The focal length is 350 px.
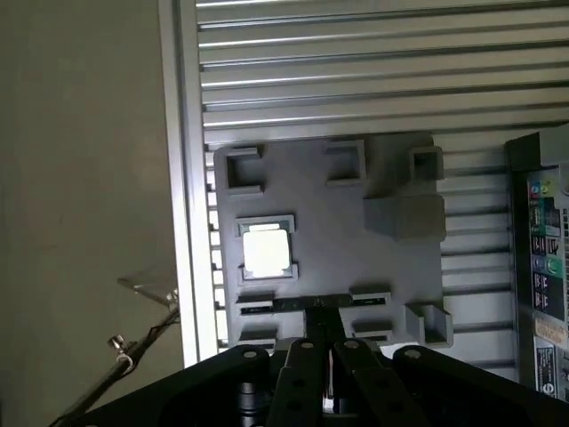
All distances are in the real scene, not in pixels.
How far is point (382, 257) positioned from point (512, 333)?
152mm

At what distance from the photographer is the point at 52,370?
1.20 m

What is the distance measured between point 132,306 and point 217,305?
3.170ft

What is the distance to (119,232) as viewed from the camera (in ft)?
3.86

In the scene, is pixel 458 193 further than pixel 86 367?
No

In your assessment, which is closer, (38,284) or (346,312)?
(346,312)

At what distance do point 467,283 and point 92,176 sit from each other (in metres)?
1.19

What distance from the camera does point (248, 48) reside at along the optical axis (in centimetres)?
33.8

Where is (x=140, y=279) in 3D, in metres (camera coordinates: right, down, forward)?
(-0.487, 0.211, 1.177)

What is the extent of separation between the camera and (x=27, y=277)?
1.19 meters

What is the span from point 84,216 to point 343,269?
3.668 ft

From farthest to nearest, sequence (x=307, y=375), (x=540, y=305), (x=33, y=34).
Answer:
(x=33, y=34), (x=540, y=305), (x=307, y=375)

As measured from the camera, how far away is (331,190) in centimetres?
33.5

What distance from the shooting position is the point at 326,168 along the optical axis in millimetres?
335

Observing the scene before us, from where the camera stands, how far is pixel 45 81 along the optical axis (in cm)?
117.4

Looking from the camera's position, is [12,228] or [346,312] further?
[12,228]

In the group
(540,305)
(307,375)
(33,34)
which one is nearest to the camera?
(307,375)

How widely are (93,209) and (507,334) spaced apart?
1210 mm

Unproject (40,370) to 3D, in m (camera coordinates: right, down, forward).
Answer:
(-0.844, 0.530, 1.199)

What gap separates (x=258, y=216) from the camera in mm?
336

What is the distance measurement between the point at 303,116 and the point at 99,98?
3.592 feet

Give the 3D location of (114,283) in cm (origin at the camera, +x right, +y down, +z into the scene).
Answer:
(-57.6, 22.4, 118.0)

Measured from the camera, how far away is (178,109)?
0.34m
